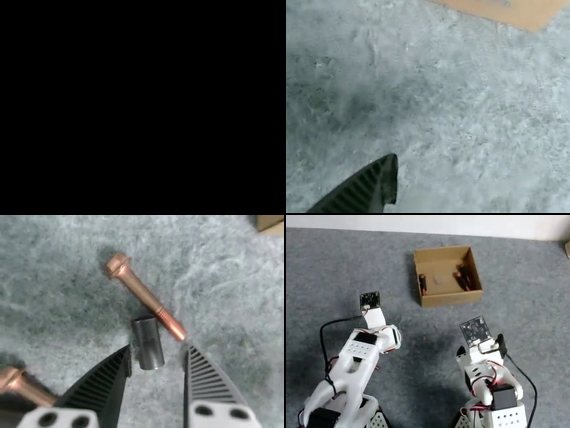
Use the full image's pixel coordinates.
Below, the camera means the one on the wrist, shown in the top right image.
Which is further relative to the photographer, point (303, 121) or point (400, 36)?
point (400, 36)

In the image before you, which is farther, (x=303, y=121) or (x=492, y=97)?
(x=492, y=97)

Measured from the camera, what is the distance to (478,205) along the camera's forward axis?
215mm

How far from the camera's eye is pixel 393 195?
4.58 inches

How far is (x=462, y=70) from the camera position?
9.54 inches

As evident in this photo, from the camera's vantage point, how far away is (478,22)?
25.9cm

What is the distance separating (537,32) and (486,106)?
8.5 centimetres

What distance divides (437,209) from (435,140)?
4.7cm

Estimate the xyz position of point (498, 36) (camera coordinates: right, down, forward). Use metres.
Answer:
(0.058, -0.058, 0.258)

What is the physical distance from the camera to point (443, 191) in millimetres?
213

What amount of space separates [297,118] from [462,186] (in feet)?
0.403

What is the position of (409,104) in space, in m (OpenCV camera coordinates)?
(-0.014, -0.001, 0.226)

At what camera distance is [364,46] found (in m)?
0.233

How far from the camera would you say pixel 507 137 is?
9.17 inches

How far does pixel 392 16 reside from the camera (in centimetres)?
24.6

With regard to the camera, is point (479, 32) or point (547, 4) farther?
point (479, 32)

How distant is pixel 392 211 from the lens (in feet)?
0.669

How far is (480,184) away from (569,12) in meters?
0.175

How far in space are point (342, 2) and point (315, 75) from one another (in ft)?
0.210

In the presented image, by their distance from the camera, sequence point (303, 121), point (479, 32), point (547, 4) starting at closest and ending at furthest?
1. point (303, 121)
2. point (547, 4)
3. point (479, 32)

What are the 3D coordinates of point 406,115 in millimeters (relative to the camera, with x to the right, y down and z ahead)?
(-16, 7, 224)

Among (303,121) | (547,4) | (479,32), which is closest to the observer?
(303,121)

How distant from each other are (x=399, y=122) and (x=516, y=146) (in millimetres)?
89
